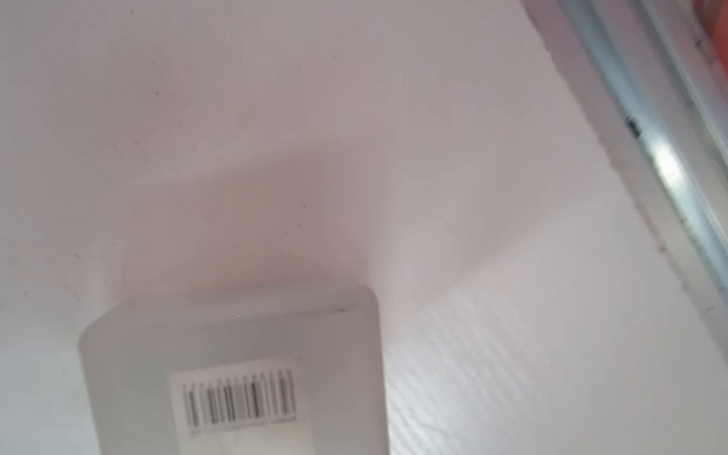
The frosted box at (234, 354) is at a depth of 103mm.
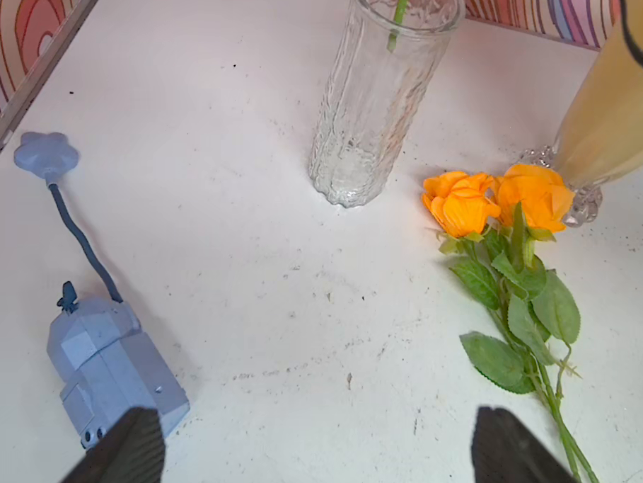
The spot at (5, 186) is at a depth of 392mm.
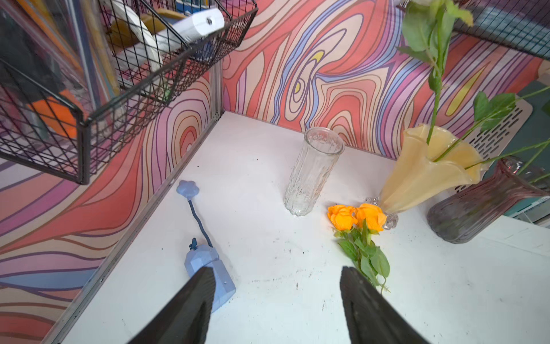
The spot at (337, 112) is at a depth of 668mm.
